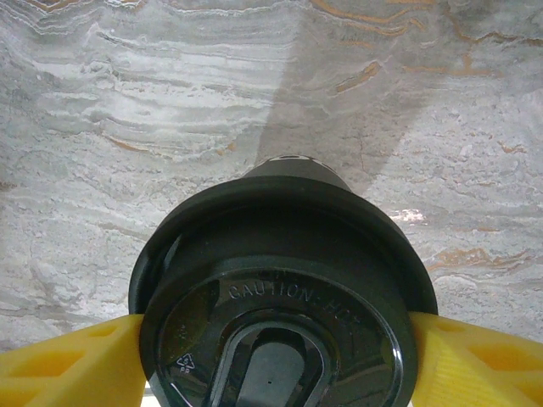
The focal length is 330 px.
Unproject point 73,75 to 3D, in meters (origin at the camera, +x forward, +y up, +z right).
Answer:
(0.184, 0.072, -0.112)

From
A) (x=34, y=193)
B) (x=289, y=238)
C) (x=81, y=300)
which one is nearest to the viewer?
(x=289, y=238)

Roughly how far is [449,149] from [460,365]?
14.2 centimetres

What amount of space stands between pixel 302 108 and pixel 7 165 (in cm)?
18.9

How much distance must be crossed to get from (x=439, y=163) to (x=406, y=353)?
0.133 m

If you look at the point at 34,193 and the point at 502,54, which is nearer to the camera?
the point at 502,54

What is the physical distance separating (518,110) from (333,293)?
161 mm

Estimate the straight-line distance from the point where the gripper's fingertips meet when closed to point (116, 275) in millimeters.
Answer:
174

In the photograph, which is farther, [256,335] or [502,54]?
[502,54]

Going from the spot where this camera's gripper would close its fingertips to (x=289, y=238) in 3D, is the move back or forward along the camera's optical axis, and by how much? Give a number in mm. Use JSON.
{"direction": "back", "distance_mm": 19}

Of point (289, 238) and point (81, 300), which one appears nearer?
point (289, 238)

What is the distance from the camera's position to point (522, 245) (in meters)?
0.192

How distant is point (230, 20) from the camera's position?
0.167 meters

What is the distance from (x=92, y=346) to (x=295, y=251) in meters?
0.049

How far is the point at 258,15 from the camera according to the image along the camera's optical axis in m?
0.165

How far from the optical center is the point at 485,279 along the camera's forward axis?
0.202 meters

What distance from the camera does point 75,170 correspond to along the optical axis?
204mm

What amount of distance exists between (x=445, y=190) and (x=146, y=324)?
0.558 feet

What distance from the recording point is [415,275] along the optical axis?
86mm

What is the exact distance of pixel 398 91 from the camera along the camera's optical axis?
0.559 ft

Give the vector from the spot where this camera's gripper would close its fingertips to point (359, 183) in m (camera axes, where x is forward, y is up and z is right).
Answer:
(0.096, 0.047, 0.048)

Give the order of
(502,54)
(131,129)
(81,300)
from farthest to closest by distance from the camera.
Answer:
(81,300), (131,129), (502,54)

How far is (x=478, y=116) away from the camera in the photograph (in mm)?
171

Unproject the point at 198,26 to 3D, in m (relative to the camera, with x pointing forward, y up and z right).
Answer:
(0.169, 0.091, -0.038)

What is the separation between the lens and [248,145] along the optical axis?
18.8 centimetres

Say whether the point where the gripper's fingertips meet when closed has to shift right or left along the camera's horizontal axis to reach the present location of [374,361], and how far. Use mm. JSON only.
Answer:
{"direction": "right", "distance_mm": 24}

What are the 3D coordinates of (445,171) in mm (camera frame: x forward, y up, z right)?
(182, 18, 95)
